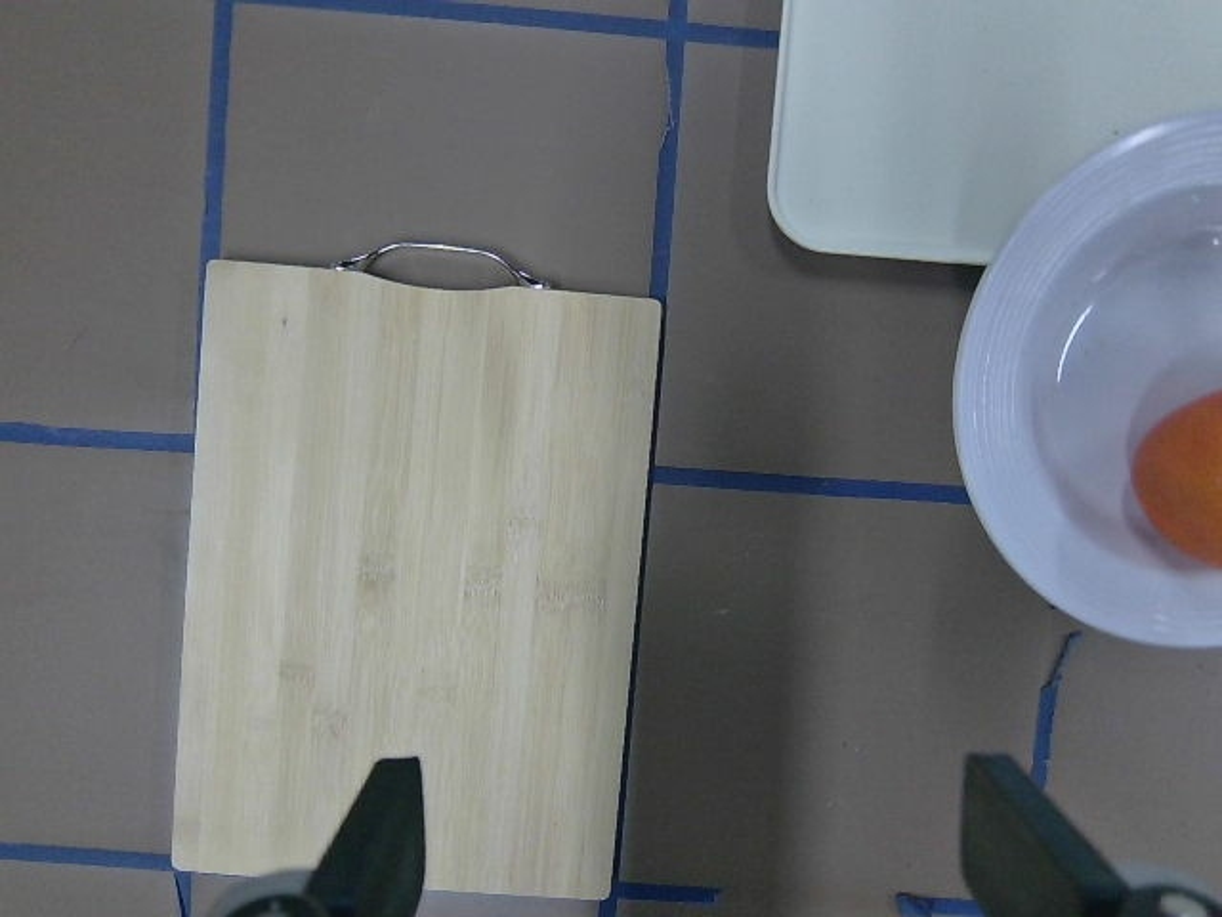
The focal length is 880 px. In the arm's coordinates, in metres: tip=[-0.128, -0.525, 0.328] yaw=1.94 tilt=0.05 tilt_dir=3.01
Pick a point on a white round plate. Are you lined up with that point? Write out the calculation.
White round plate: at (1093, 333)
Spot straight below the gripper: (625, 532)
Gap right in the image ≈ 0.240 m
Gap up in the image ≈ 0.103 m
Image right, in the arm's axes = (cos(yaw), sin(yaw)) = (cos(1.94), sin(1.94)) = (-0.361, 0.933)
Image up, in the arm's axes = (-sin(yaw), cos(yaw)) = (-0.933, -0.361)
Move = gap right × image right + gap up × image up = 0.240 × (-0.361, 0.933) + 0.103 × (-0.933, -0.361) = (-0.183, 0.187) m
Goal = tip + move = (-0.128, -0.525) + (-0.183, 0.187) = (-0.311, -0.338) m
Length of the move = √((-0.183)² + 0.187²) = 0.262 m
Lined up (within 0.02 m)? 0.262 ≥ 0.02, so no
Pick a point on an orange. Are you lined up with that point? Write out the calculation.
Orange: at (1177, 463)
Spot straight below the gripper: (625, 532)
Gap right in the image ≈ 0.275 m
Gap up in the image ≈ 0.036 m
Image right, in the arm's axes = (cos(yaw), sin(yaw)) = (cos(1.94), sin(1.94)) = (-0.361, 0.933)
Image up, in the arm's axes = (-sin(yaw), cos(yaw)) = (-0.933, -0.361)
Move = gap right × image right + gap up × image up = 0.275 × (-0.361, 0.933) + 0.036 × (-0.933, -0.361) = (-0.133, 0.244) m
Goal = tip + move = (-0.128, -0.525) + (-0.133, 0.244) = (-0.261, -0.281) m
Length of the move = √((-0.133)² + 0.244²) = 0.278 m
Lined up (within 0.02 m)? 0.278 ≥ 0.02, so no
